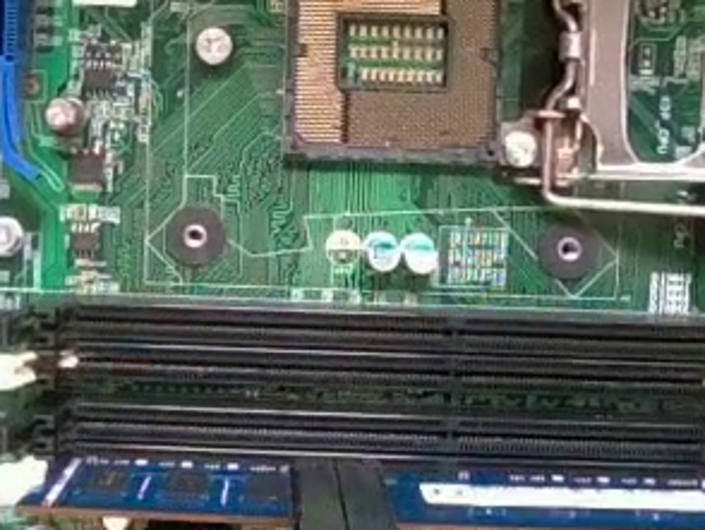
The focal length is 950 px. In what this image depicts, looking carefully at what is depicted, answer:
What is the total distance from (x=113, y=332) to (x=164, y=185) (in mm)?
31

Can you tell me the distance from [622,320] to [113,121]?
109 mm

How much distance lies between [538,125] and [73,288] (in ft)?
0.324

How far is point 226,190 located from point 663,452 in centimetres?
10.1

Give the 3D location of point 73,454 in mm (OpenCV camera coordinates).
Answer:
(-55, 37, 183)

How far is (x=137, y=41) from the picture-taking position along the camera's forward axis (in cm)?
18.5

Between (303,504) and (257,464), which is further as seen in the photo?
(257,464)

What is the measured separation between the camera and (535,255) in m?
0.194

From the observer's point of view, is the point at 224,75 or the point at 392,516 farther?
the point at 224,75

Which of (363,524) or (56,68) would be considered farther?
(56,68)

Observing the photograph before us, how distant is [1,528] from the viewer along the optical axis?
19.4 centimetres

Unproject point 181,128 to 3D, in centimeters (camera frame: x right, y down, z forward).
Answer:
(-3.5, -2.7, 18.7)

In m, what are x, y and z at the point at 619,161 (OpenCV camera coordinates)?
(0.051, -0.020, 0.185)

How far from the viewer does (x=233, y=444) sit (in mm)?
186

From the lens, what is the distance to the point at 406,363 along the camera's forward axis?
190mm

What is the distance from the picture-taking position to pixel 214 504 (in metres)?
0.175

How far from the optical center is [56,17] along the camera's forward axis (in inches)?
7.22

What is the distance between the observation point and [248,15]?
0.186 metres

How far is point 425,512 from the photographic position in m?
0.171

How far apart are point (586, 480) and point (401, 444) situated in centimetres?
3.6

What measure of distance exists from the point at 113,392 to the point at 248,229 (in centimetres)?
4.2
